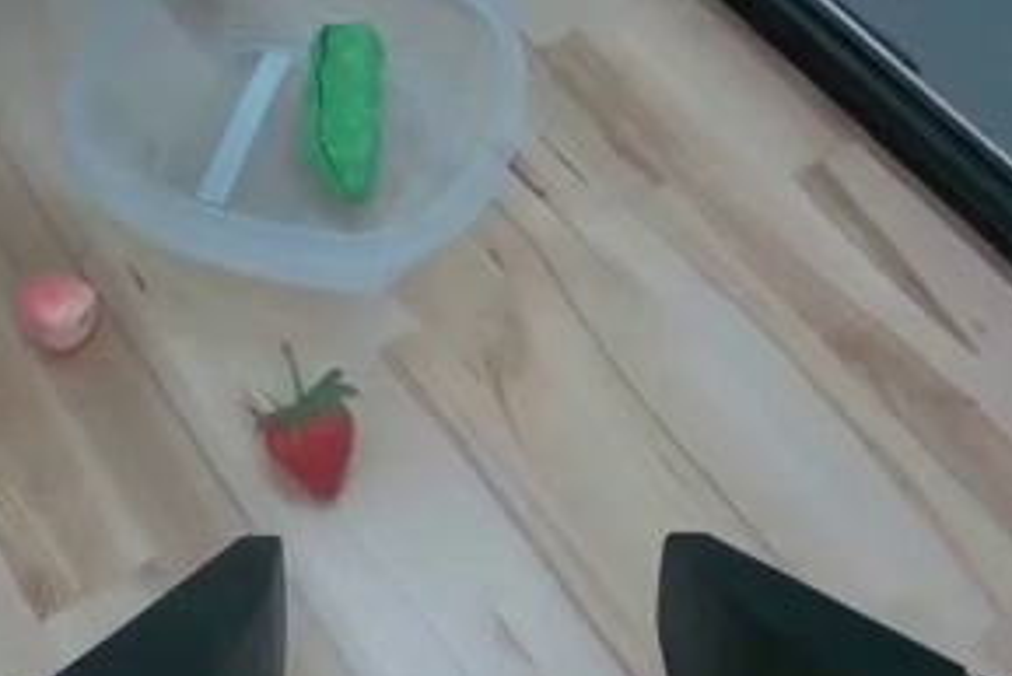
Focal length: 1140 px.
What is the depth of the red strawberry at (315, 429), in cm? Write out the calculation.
Physical size ≈ 3.2 cm
Edge pixels: (270, 410), (351, 444)
Size in the image = sqrt((351 - 270)^2 + (444 - 410)^2) = 88 px
Distance from the camera = focal length * physical size / size in the image = 1140 * 3.2 / 88 = 41.5 cm
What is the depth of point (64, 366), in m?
0.431
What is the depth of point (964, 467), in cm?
42.6
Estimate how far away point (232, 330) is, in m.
0.442
